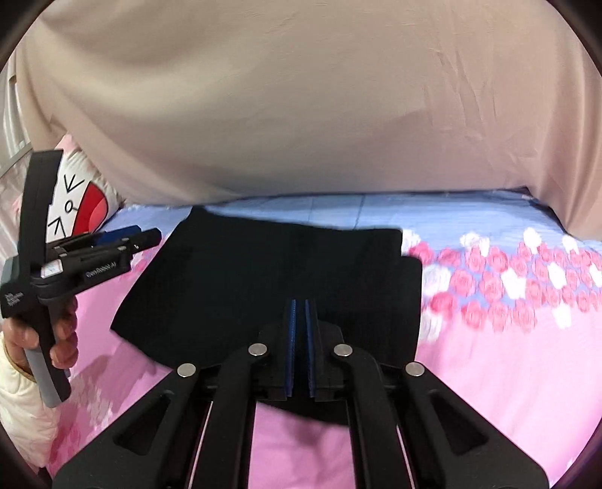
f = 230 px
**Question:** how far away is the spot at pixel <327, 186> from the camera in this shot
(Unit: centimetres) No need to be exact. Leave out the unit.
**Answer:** 29

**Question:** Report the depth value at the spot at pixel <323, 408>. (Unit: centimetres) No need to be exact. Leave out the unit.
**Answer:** 18

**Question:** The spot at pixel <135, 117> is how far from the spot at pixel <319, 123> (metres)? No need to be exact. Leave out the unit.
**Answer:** 0.27

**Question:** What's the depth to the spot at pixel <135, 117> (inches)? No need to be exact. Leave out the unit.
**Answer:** 9

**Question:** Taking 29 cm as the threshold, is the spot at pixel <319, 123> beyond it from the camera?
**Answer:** No.

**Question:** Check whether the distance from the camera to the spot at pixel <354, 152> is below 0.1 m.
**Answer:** No.

